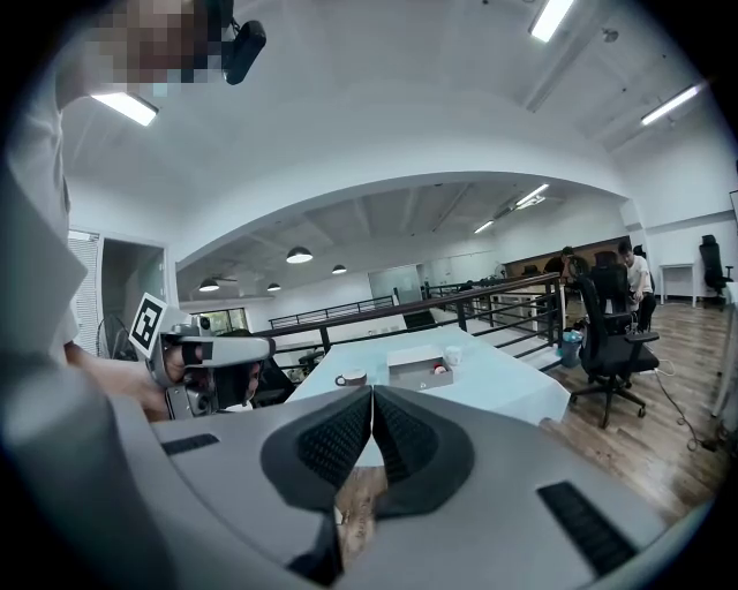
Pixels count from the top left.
pixel <488, 388> depth from viewpoint: 0.49 metres
the box at <420, 370> depth from viewpoint: 0.71 metres
pixel <445, 302> depth from viewpoint: 1.48 metres
pixel <429, 210> depth from viewpoint: 5.07 metres
pixel <379, 151> depth from viewpoint: 1.43 metres
